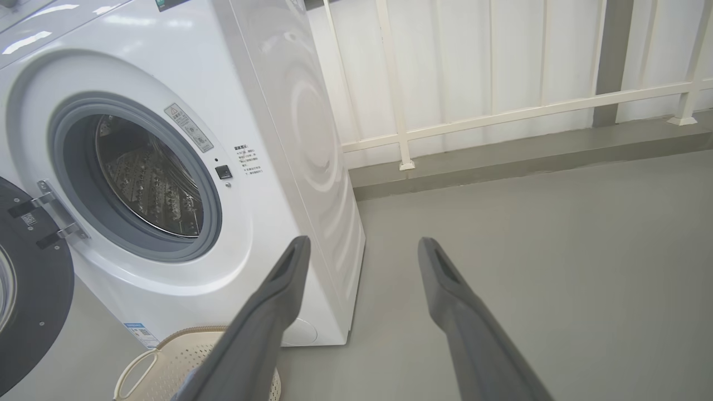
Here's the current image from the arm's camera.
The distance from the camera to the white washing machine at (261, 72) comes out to 16 inches.
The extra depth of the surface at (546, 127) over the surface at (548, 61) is 9 inches.
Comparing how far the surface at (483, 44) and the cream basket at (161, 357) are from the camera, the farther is the surface at (483, 44).
